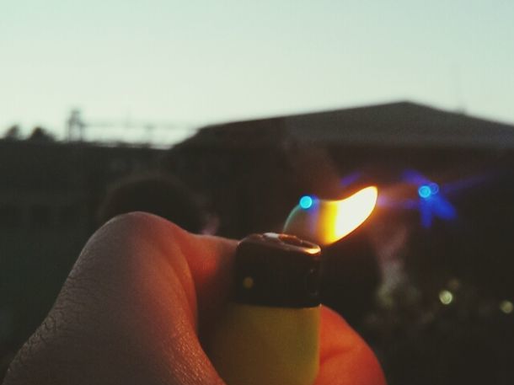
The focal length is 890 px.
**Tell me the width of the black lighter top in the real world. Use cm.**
2.0 centimetres.

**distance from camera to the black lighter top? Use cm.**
20.5 centimetres.

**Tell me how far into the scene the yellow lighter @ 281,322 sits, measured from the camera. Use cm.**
20.8 centimetres.

